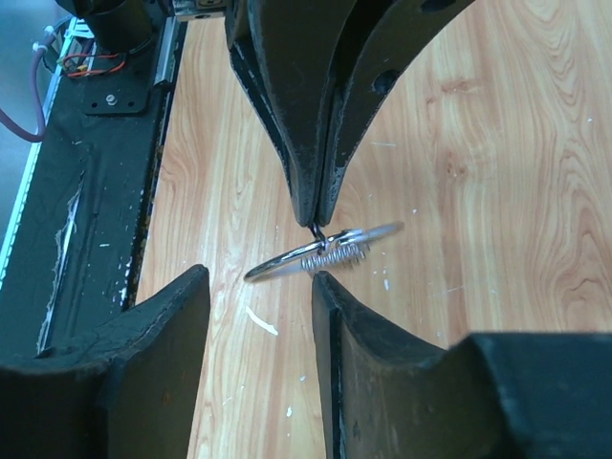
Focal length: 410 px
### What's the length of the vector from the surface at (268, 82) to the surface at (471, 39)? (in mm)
393 mm or so.

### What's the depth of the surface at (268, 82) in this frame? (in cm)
It's 10.9 cm away.

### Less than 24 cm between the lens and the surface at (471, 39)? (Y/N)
N

